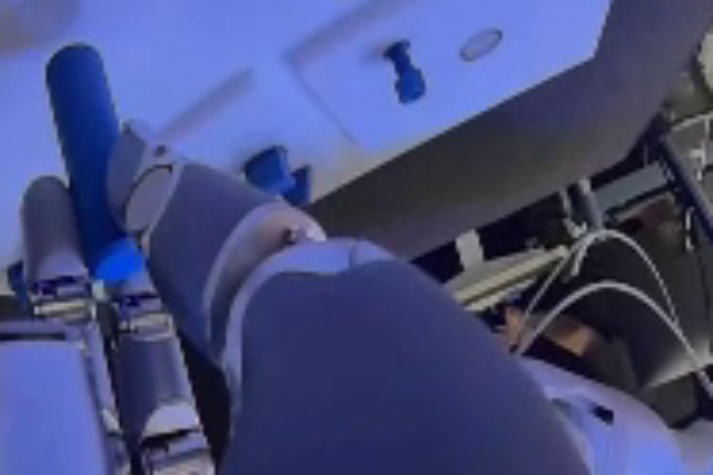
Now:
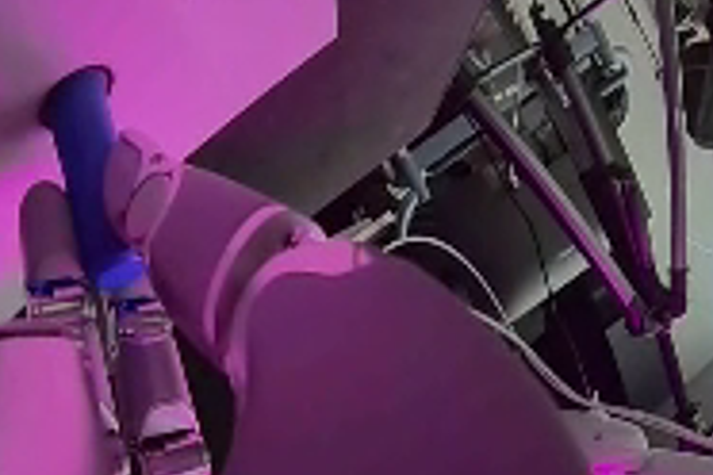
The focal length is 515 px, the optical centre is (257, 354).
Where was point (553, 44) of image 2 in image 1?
out of view
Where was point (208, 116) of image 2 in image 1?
[513, 87]
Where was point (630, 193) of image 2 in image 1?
out of view
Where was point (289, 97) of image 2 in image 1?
[552, 93]
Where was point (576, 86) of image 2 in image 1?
out of view
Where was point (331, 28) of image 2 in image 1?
[593, 51]
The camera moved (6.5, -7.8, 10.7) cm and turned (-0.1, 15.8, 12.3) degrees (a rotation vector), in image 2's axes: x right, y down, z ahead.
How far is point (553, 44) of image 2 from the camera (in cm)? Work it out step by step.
In image 1: out of view, so can't triangulate
Estimated depth ~ 55.3 cm
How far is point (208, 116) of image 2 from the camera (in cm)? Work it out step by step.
In image 1: (513, 87)
Lens distortion: too large to triangulate
Estimated depth ~ 20.1 cm
